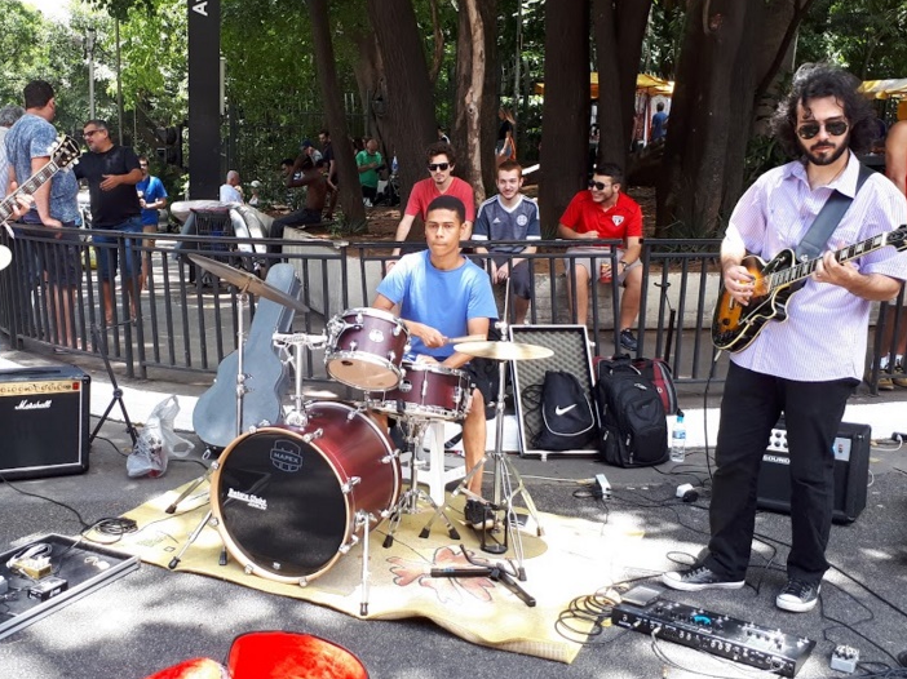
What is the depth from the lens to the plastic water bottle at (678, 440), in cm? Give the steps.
Edge pixels: (677, 412), (679, 463)
Actual size parallel to the image plane ≈ 33.1 cm
Size in pixels = √((679 - 677)² + (463 - 412)²) = 51 px
Focal length ≈ 1040 px
Distance = focal length × actual size / size in pixels = 1040 × 33.1 / 51 = 675.0 cm
